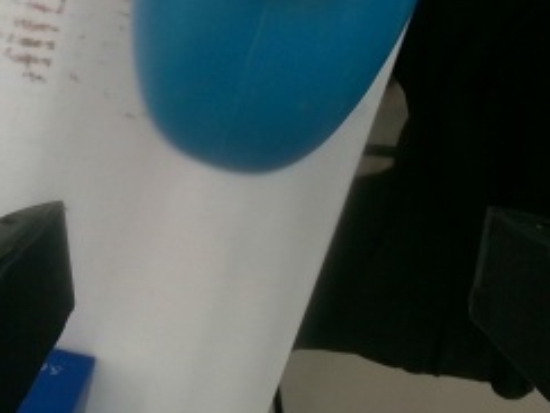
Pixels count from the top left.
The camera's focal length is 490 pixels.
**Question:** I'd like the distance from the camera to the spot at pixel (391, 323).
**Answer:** around 47.7 centimetres

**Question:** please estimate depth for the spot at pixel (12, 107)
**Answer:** around 31.4 centimetres

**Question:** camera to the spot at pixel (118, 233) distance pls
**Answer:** around 34.3 centimetres

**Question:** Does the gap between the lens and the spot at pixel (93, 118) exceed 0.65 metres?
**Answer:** no

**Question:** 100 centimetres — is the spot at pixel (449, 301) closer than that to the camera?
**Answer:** yes

